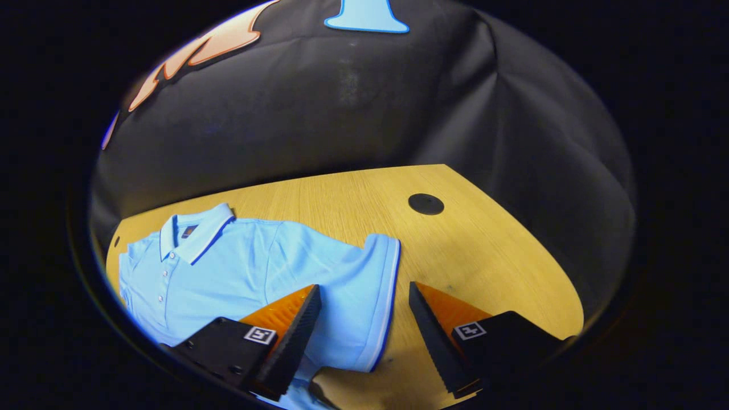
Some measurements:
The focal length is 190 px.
Q: Distance between the worktop at (484,245) and the point at (285,254) please
Write numbers in words.
A: Twenty-three centimetres
Q: Using depth, how far is the point at (220,248) from the point at (286,86)? Write numbers in words.
A: Twenty-eight centimetres
Q: Distance from the point at (478,134) to the point at (488,267)? Write numbers in words.
A: Forty-five centimetres
Q: Estimate depth: the worktop at (484,245). Write numbers in words.
A: Eighteen centimetres
Q: Checking: how far is the point at (285,254) from my camera right now? Write numbers in words.
A: Seventeen centimetres
Q: Give me the range from the camera to the point at (286,86). Write numbers in words.
A: Twenty centimetres
Q: The point at (386,277) vs the point at (447,231), which is nearer the lens?
A: The point at (386,277)
Q: Please verify whether the lens is less than 30 centimetres from the point at (478,134). Return a boolean.
A: False
